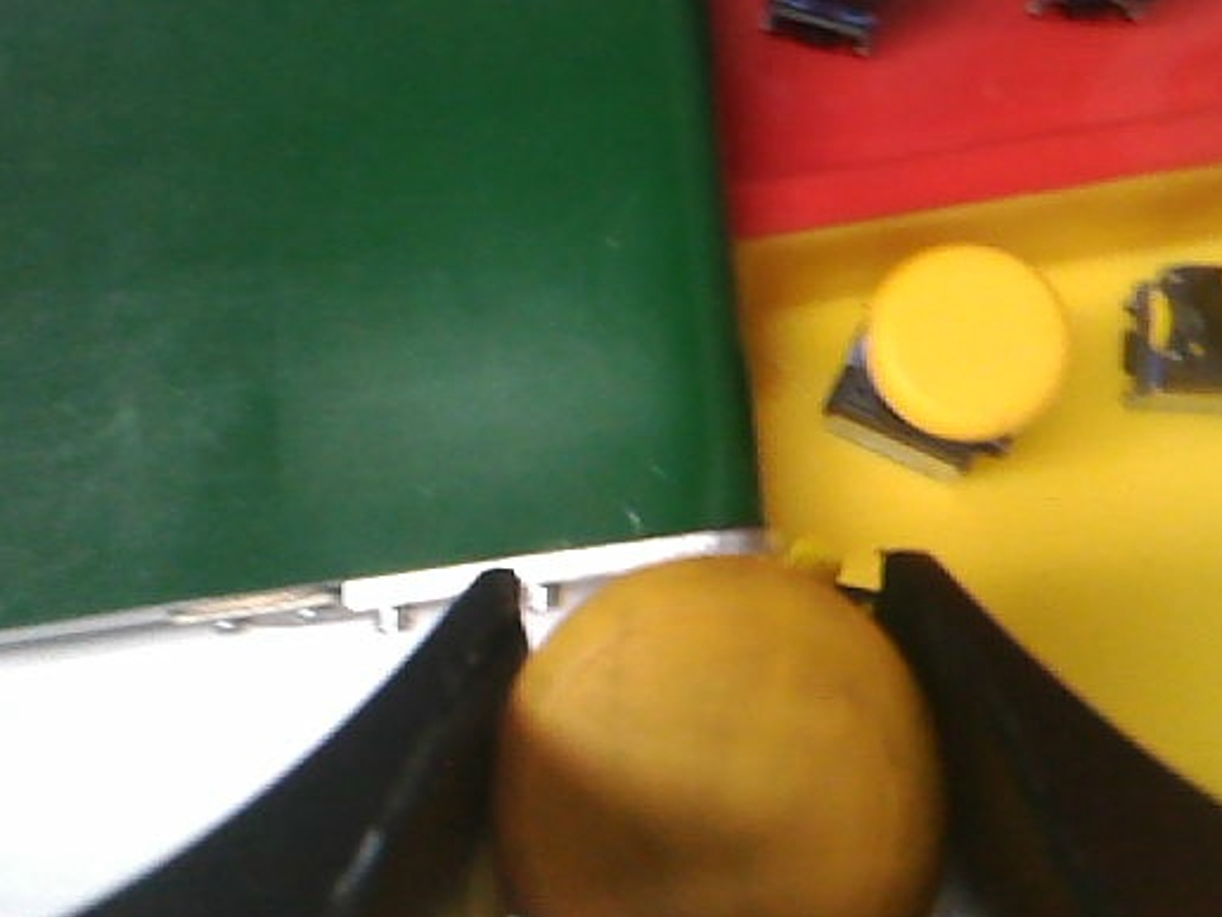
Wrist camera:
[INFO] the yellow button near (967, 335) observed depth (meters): 0.216
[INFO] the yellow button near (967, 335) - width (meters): 0.036
